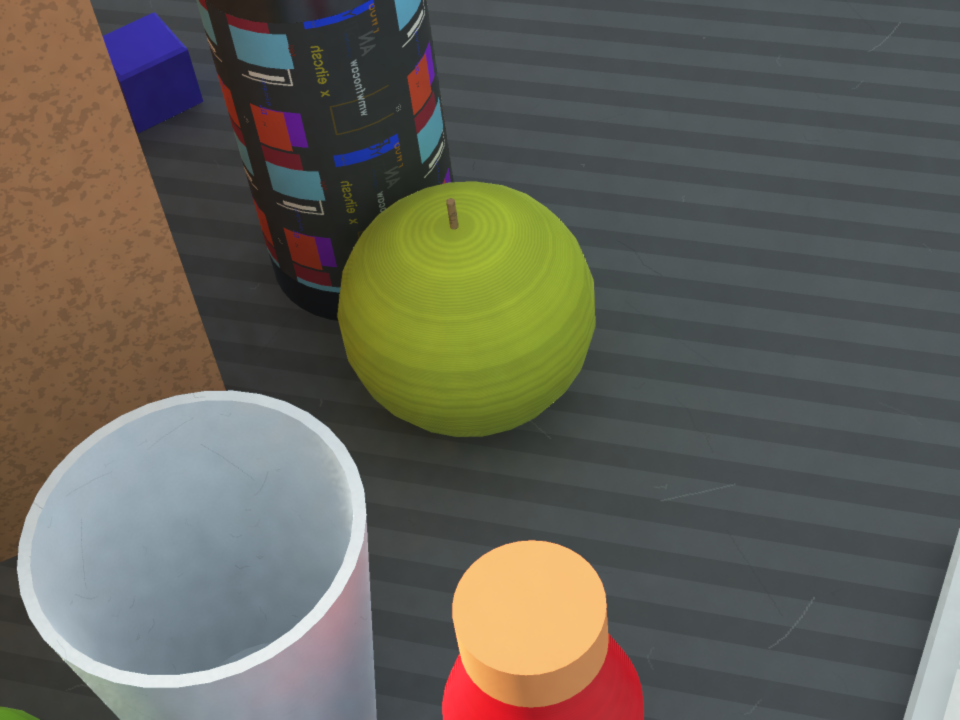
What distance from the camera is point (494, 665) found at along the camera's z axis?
306mm

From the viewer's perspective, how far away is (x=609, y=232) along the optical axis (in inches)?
21.90

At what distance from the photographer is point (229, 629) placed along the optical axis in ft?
1.486

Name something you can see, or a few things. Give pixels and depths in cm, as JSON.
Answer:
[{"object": "block", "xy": [152, 71], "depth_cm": 59.5}]

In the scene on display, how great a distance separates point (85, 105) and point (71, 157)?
0.051 ft

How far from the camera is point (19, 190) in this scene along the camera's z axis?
39.8cm

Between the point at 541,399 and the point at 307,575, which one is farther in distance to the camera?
the point at 541,399

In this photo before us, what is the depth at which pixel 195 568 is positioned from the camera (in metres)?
0.433

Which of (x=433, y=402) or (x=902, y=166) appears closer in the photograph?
(x=433, y=402)

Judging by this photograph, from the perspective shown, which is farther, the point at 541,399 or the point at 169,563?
the point at 541,399

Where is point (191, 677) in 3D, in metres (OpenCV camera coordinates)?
(-0.062, 0.068, 0.346)

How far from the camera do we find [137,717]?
368 millimetres

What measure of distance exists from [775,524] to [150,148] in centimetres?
27.9

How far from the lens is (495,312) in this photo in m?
0.454

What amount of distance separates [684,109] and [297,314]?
16.3 centimetres

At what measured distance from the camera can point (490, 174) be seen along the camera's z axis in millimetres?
580

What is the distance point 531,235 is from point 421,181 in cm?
5.6

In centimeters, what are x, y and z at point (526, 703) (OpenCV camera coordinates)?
(0.9, 6.7, 31.3)
